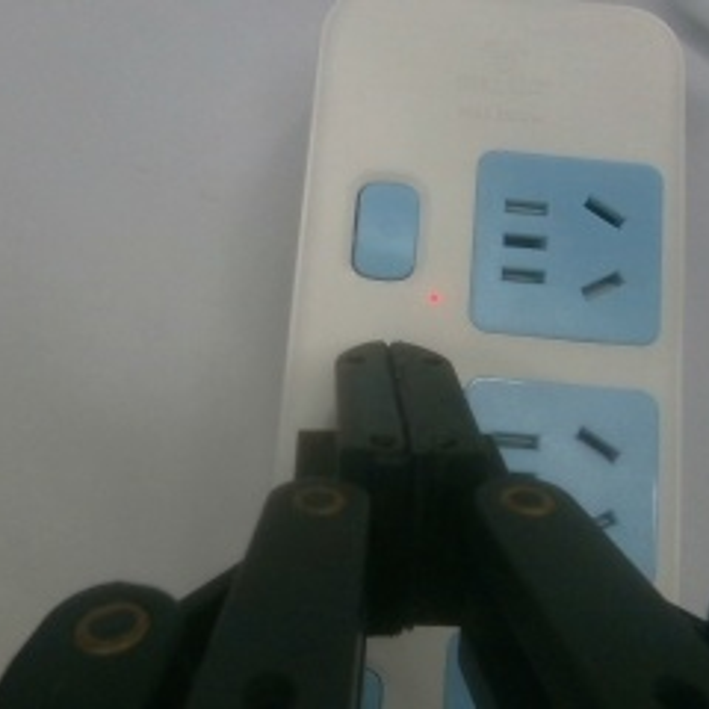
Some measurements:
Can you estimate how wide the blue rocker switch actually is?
My estimate is 11mm.
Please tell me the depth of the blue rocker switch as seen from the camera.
Estimated at 116mm.
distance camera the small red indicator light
That's 114mm.
